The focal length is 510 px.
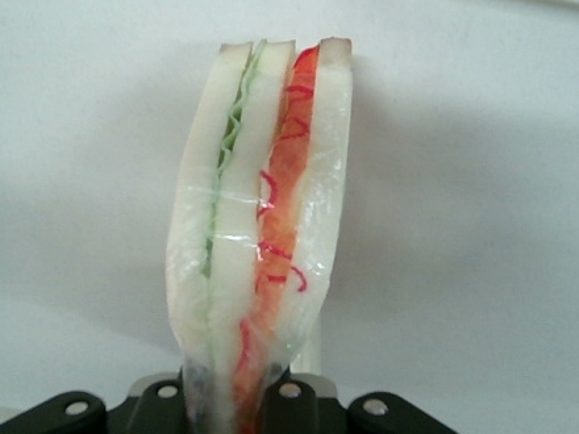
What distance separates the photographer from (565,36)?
0.195 m

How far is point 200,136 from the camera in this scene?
15.7 centimetres

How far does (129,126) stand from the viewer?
0.706ft

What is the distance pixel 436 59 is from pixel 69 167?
6.41 inches

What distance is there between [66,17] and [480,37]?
0.165 metres

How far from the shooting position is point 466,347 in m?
0.250

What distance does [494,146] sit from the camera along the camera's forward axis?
0.213 meters

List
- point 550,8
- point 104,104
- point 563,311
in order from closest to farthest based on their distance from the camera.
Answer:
point 550,8, point 104,104, point 563,311

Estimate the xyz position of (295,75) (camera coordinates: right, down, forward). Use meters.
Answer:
(0.002, -0.047, 0.168)

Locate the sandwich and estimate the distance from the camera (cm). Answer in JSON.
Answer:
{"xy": [259, 222], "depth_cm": 14.3}

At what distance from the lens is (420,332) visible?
0.813 feet

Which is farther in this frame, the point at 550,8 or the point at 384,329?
the point at 384,329

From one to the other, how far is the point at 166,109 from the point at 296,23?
0.212 feet

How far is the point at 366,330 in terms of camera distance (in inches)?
9.79

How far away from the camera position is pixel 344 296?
0.794ft

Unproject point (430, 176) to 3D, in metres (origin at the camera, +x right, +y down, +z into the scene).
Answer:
(0.060, -0.017, 0.218)

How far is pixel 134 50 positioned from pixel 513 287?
0.645ft

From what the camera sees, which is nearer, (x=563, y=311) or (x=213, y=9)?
(x=213, y=9)
